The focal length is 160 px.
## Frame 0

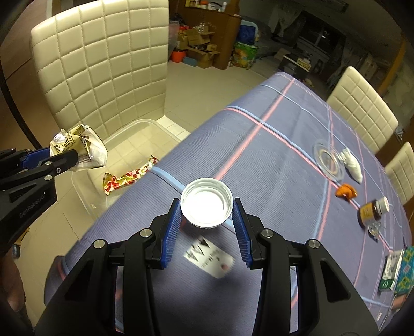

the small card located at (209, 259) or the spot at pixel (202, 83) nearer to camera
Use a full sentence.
Comparing the small card located at (209, 259) and the spot at pixel (202, 83), the smaller distance from the camera belongs to the small card located at (209, 259).
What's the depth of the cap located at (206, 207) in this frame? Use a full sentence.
The cap located at (206, 207) has a depth from the camera of 123 millimetres.
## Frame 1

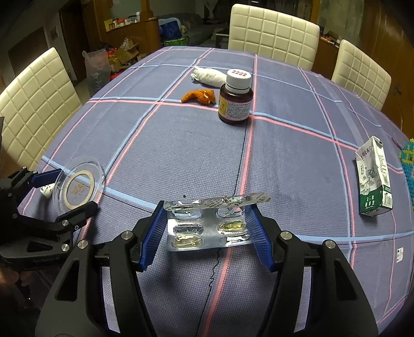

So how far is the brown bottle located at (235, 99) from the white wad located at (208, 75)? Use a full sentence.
The white wad located at (208, 75) lies at a distance from the brown bottle located at (235, 99) of about 115 millimetres.
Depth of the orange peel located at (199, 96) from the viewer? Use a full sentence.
The distance between the camera and the orange peel located at (199, 96) comes out to 228 millimetres.
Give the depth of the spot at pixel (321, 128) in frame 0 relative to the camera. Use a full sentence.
Relative to the camera, the spot at pixel (321, 128) in frame 0 sits at a depth of 298 millimetres.
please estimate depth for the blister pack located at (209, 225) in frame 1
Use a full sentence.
The estimated depth of the blister pack located at (209, 225) in frame 1 from the camera is 109 millimetres.
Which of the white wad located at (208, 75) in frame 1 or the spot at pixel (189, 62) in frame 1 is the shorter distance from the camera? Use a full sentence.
Of the white wad located at (208, 75) in frame 1 and the spot at pixel (189, 62) in frame 1, the camera is closer to the white wad located at (208, 75) in frame 1.
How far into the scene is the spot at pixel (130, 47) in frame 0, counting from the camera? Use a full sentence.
Relative to the camera, the spot at pixel (130, 47) in frame 0 sits at a depth of 306 millimetres.
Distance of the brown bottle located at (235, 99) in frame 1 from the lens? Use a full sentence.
The brown bottle located at (235, 99) in frame 1 lies at roughly 178 millimetres from the camera.
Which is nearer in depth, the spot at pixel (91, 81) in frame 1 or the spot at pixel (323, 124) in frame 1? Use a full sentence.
Between the spot at pixel (323, 124) in frame 1 and the spot at pixel (91, 81) in frame 1, the nearer to the camera turns out to be the spot at pixel (323, 124) in frame 1.
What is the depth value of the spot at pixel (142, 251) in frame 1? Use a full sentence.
The distance between the camera and the spot at pixel (142, 251) in frame 1 comes out to 63 millimetres.
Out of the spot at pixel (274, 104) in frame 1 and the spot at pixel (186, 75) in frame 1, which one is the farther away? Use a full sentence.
Comparing how far the spot at pixel (274, 104) in frame 1 and the spot at pixel (186, 75) in frame 1 are from the camera, the farther is the spot at pixel (186, 75) in frame 1.
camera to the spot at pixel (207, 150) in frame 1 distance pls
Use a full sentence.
The spot at pixel (207, 150) in frame 1 has a depth from the camera of 187 millimetres.
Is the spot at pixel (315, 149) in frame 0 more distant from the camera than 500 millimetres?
no
